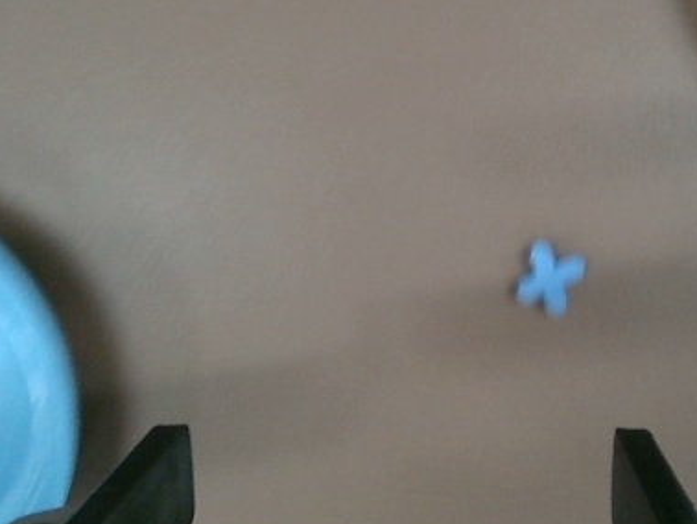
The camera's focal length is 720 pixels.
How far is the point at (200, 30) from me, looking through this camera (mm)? I'd estimate 305 mm.
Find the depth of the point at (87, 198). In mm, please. About 318 mm.
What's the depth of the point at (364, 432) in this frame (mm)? Maybe 319 mm.
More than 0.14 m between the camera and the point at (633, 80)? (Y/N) Y
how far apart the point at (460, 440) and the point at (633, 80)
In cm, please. I get 17.3 cm.
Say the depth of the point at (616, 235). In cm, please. 29.7 cm from the camera.
